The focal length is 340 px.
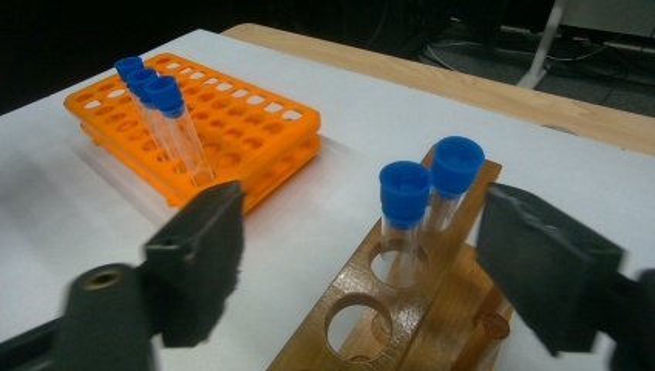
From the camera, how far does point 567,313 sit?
0.065 meters

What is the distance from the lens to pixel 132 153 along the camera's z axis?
0.850 ft

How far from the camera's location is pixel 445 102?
35.0 centimetres

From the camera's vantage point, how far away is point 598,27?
1.253 metres

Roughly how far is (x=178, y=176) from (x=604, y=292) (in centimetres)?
23.1

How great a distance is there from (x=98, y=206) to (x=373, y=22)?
1.411 meters

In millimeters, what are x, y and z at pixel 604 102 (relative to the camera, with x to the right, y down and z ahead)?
(1113, -333, 1327)

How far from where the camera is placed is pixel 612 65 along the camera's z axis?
1.493m

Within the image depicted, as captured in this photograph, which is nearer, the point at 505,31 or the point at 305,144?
the point at 305,144

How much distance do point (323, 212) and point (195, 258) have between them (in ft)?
0.648

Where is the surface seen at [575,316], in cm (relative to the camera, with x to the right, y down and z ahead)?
(4.8, 2.5, 6.4)

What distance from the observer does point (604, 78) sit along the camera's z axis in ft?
4.728

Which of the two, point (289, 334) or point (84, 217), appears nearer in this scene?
point (289, 334)

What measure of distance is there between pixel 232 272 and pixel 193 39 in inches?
21.71

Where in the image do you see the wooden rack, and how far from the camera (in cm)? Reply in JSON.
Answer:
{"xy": [386, 309], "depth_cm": 11.7}

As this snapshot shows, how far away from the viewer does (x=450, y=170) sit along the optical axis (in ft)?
0.352

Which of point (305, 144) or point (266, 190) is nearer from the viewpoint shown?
point (266, 190)

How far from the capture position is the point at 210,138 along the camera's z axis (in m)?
0.260
